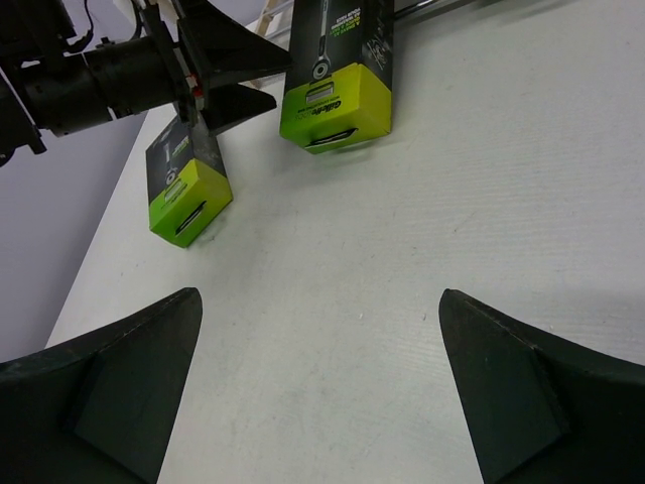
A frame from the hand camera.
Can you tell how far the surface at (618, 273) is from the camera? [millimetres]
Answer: 222
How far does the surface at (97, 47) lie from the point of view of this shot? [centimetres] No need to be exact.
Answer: 32
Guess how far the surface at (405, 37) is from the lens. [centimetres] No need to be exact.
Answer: 42
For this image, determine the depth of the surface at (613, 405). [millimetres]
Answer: 59
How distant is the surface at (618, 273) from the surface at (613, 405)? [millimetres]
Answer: 206
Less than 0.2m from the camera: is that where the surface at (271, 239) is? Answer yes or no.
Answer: no
